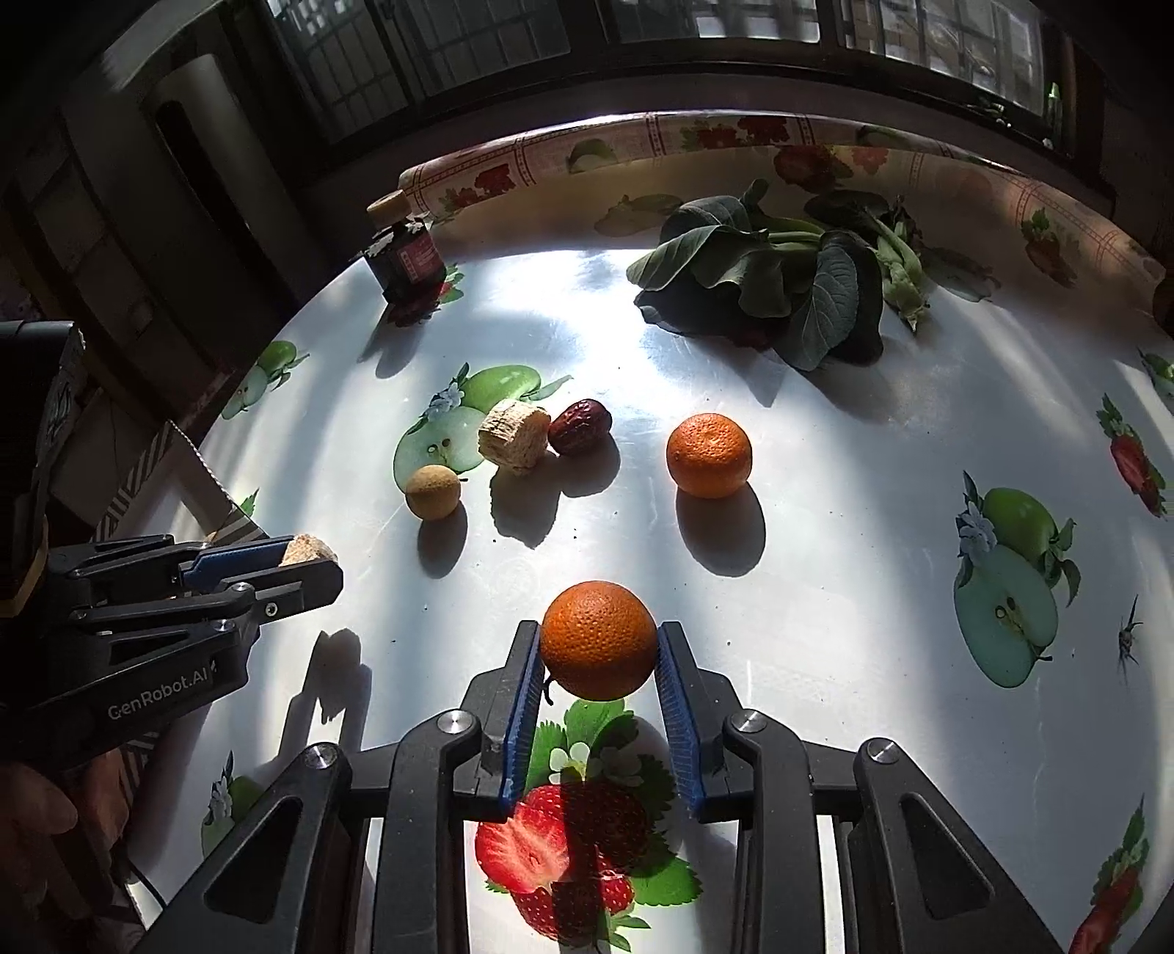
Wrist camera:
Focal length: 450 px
Input: If the gripper were directly over the dark jar but should be over the orange at (x=596, y=643), which way should it shift to correct the error, left or right?
Output: Right.
Input: If this photo were turned upside down, would the orange at (x=596, y=643) show up to the right or left of the dark jar?
Output: Left.
Input: Would a camera move just long enough to touch the dark jar be too short to touch the orange at (x=596, y=643)?
Output: No.
Input: If y counts upward from the bottom of the image, does max(y of the orange at (x=596, y=643), y of the dark jar) equal the y of the orange at (x=596, y=643)?
Output: No.
